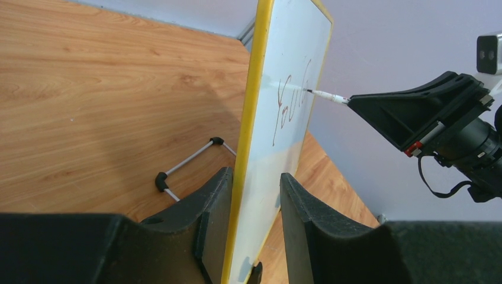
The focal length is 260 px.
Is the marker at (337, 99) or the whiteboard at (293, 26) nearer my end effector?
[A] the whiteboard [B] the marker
A
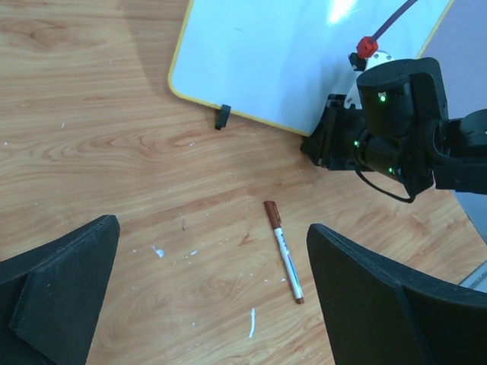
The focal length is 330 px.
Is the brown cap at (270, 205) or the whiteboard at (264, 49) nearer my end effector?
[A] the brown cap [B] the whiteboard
A
